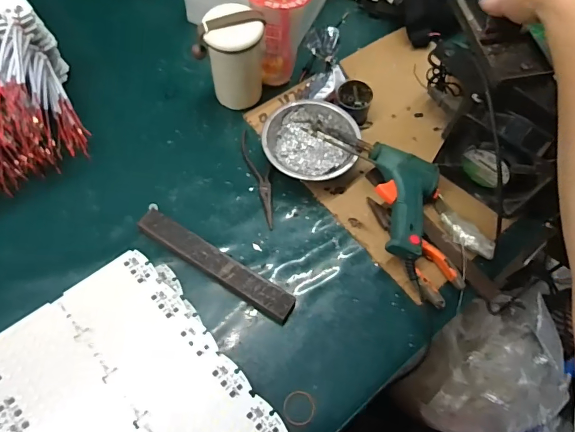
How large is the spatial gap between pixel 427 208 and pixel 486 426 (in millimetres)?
330

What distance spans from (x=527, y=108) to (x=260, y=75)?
0.343m

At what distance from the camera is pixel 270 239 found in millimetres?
505

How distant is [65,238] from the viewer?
48.5 centimetres

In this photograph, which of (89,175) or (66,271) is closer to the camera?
(66,271)

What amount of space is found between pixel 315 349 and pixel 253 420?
0.341 ft

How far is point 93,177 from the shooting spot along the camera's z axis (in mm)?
527

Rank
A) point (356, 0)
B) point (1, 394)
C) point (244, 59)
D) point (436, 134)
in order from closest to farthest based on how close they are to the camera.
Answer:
1. point (1, 394)
2. point (244, 59)
3. point (436, 134)
4. point (356, 0)

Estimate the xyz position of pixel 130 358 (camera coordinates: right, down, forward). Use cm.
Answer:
(-15.0, 13.6, 38.6)

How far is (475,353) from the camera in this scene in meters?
0.669

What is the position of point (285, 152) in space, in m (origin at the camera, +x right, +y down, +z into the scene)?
(-0.003, -0.087, 0.553)

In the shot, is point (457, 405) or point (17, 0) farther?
point (457, 405)

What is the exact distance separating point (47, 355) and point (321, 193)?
35.4cm

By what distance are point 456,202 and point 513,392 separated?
322 mm

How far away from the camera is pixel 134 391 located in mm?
370

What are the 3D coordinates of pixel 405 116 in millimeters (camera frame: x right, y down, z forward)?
(176, -150, 607)

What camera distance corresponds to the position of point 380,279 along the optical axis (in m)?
0.485

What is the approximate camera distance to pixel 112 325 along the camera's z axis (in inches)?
15.71

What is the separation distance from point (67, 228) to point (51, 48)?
26.5 cm

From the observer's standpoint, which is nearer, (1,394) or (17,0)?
(1,394)

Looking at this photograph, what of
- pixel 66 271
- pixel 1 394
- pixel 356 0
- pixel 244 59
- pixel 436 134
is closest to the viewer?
pixel 1 394

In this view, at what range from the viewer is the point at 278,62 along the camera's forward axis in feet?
1.973

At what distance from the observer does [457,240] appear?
0.498 m
